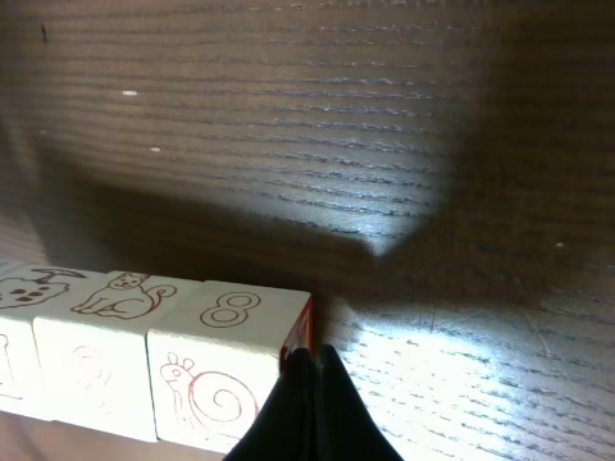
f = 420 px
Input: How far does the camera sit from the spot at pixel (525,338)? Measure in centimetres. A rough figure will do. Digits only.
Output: 9
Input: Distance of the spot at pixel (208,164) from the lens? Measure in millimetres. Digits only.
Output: 115
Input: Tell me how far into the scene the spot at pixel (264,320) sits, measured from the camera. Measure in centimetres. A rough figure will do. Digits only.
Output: 10
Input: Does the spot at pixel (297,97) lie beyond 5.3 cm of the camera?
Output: yes
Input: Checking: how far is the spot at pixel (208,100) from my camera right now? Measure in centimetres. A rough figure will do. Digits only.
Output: 11
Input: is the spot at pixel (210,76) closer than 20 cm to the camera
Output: yes
